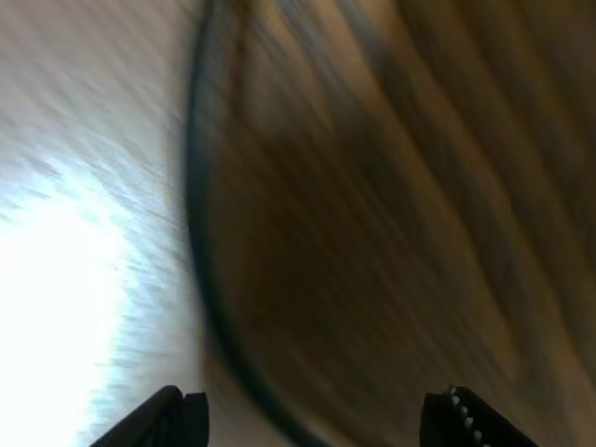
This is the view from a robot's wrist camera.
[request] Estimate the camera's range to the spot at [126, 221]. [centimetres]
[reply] approximately 9.9 centimetres
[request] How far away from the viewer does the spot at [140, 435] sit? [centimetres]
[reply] approximately 7.4 centimetres
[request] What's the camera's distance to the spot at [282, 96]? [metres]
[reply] approximately 0.095 metres
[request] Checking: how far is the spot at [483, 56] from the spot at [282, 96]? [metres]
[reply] approximately 0.040 metres
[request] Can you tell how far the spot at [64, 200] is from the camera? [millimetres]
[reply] approximately 96 millimetres
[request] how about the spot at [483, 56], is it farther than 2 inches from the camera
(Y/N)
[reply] Y
